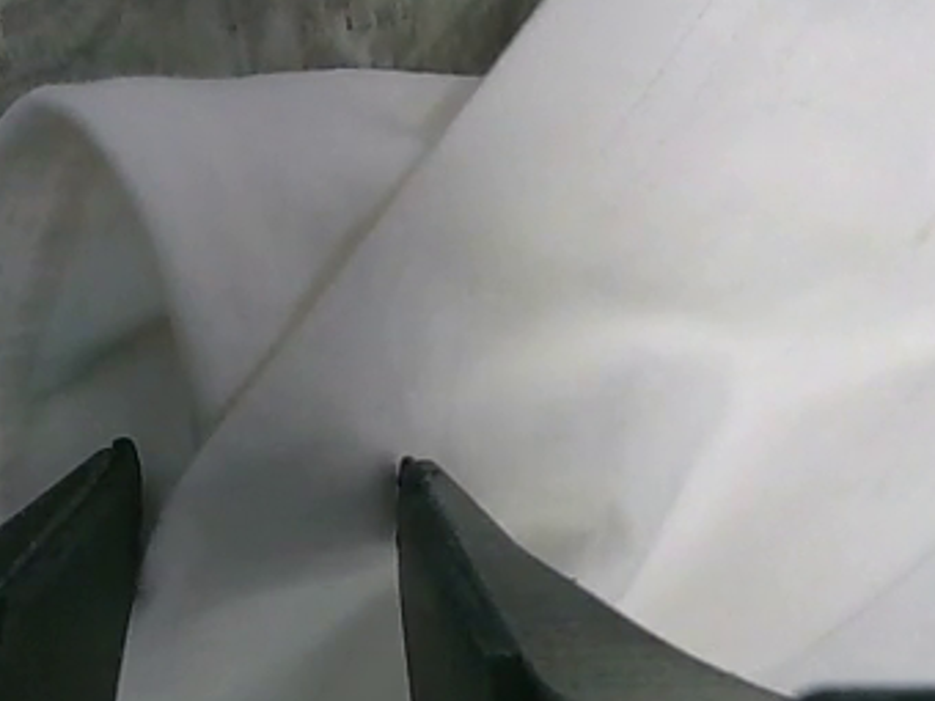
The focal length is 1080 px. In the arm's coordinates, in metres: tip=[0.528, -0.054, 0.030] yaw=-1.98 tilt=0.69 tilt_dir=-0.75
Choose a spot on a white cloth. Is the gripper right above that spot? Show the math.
White cloth: pixel (782, 290)
Where the gripper would land: (256, 461)
Gap right in the picture: about 0.090 m
Gap up in the picture: about 0.022 m
Picture right, in the arm's axes = (cos(yaw), sin(yaw)) = (cos(-1.98), sin(-1.98)) = (-0.398, -0.917)
Picture up, in the arm's axes = (-sin(yaw), cos(yaw)) = (0.917, -0.398)
Move = gap right * picture right + gap up * picture up = 0.090 * (-0.398, -0.917) + 0.022 * (0.917, -0.398) = (-0.016, -0.091) m
Goal = tip + move = (0.528, -0.054) + (-0.016, -0.091) = (0.512, -0.145) m
Distance to move = sqrt((-0.016)^2 + (-0.091)^2) = 0.092 m
Lined up (within 0.02 m)? 0.092 >= 0.02, so no
